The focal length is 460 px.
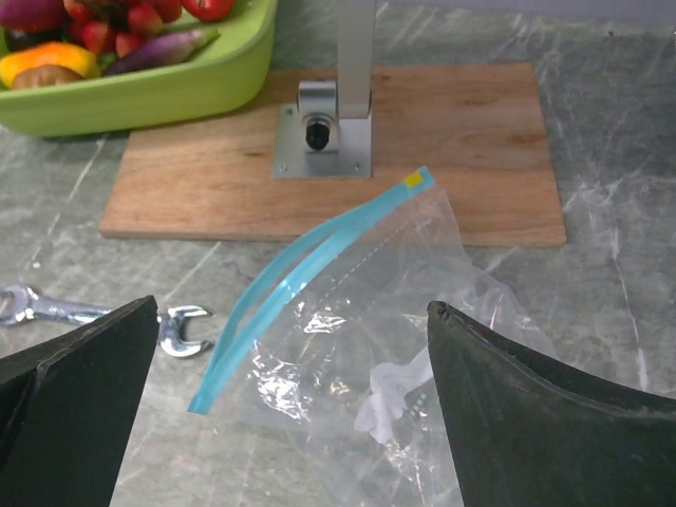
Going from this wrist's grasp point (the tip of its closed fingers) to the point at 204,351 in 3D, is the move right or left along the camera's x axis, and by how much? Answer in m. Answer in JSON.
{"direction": "left", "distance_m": 0.101}

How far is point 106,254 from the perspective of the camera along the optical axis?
0.443 meters

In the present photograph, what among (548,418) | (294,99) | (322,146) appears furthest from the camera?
(294,99)

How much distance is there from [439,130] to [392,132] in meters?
0.048

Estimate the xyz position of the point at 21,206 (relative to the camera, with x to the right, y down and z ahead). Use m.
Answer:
(-0.349, -0.052, 0.478)

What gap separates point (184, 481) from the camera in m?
0.346

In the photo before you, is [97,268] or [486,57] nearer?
[97,268]

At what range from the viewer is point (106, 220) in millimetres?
447

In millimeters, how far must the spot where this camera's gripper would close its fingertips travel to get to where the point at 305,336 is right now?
168

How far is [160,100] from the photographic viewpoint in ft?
1.473

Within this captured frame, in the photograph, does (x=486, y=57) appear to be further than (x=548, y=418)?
Yes

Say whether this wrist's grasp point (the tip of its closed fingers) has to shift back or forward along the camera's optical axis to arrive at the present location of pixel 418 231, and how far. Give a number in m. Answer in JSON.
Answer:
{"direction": "forward", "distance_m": 0.189}

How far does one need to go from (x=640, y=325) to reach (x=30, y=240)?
57.5cm

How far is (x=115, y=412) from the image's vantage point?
0.372 feet

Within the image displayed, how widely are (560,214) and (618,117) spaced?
150 mm

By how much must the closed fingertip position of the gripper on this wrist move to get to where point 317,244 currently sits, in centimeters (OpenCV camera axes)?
(0.1, -2.4, 16.3)

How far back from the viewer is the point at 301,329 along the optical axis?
311 millimetres

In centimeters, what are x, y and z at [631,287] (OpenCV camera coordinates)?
(24.4, 2.9, 39.8)

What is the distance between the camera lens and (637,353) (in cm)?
37.3

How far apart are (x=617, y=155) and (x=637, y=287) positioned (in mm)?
139

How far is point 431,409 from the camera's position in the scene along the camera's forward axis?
0.354 meters

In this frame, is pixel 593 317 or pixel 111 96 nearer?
pixel 593 317

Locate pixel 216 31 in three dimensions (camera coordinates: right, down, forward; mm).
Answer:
(-154, -280, 564)

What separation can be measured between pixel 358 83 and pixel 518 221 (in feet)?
0.610

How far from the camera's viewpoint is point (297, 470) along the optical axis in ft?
1.137

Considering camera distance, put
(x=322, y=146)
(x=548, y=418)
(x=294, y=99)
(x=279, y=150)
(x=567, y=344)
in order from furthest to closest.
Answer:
(x=294, y=99), (x=279, y=150), (x=322, y=146), (x=567, y=344), (x=548, y=418)

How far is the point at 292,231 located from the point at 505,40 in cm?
34.9
